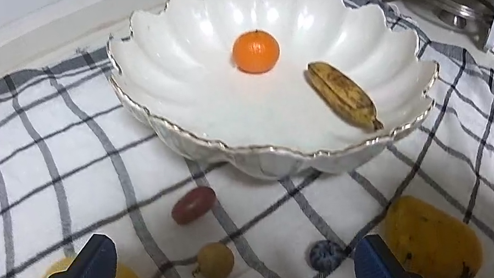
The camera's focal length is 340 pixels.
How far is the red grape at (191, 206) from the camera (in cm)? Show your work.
True size ≈ 3.4 cm
Edges: (174, 220), (213, 190)
Apparent size = √((213 − 174)² + (220 − 190)²) = 49 px
Distance = focal length × true size ÷ apparent size = 340 × 3.4 ÷ 49 = 23.6 cm
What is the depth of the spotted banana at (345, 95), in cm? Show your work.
True size ≈ 3.2 cm
Edges: (331, 110), (357, 84)
Apparent size = √((357 − 331)² + (110 − 84)²) = 37 px
Distance = focal length × true size ÷ apparent size = 340 × 3.2 ÷ 37 = 29.4 cm
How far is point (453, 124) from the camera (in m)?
0.292
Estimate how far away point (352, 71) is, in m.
0.338
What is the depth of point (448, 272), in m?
0.163
